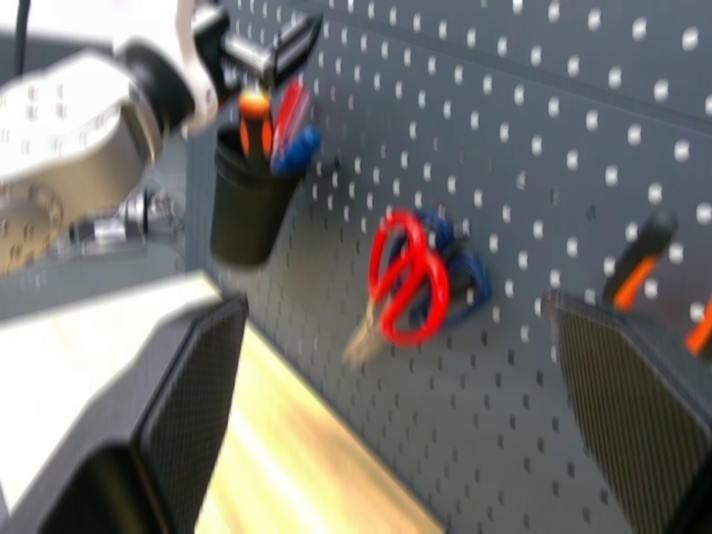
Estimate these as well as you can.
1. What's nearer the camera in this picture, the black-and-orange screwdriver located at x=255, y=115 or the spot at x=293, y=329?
black-and-orange screwdriver located at x=255, y=115
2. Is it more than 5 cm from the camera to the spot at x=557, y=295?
yes
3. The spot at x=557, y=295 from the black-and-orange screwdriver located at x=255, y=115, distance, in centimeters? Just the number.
28.4
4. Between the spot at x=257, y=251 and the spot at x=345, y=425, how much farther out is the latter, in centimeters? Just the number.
6.8
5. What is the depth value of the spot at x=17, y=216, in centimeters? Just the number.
20.3
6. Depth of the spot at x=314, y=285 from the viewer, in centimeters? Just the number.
48.4
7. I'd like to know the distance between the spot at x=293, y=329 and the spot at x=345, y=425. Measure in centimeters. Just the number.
13.1
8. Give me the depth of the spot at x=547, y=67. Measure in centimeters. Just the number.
25.1
